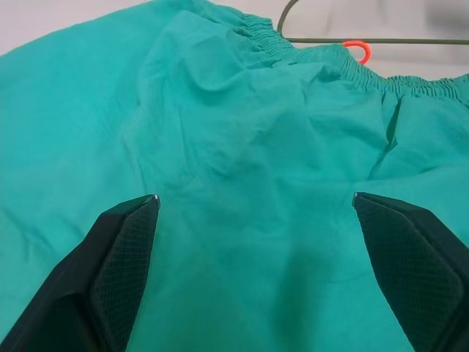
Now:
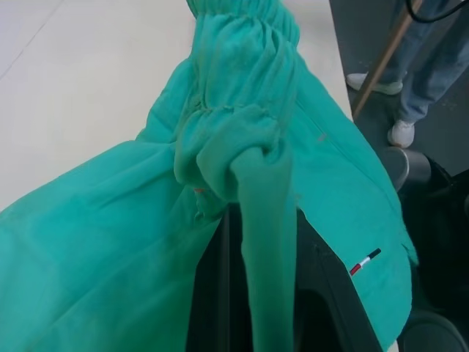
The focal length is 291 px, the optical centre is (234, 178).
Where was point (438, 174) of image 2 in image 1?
out of view
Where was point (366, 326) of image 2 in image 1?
on the gripper
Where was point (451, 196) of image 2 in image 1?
out of view
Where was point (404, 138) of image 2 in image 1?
out of view
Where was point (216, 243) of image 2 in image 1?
on the gripper
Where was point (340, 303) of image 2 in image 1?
on the gripper
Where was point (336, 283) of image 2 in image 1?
on the gripper
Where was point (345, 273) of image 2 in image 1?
on the gripper
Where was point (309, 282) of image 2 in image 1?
on the gripper
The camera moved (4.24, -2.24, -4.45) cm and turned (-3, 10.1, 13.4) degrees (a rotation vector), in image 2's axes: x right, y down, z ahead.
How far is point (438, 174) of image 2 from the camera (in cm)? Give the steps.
In image 1: out of view, so can't triangulate
Depth by eye ≈ 39.0 cm
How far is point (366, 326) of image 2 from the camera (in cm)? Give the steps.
In image 1: it moves with the camera, so can't triangulate
Depth by eye ≈ 5.8 cm
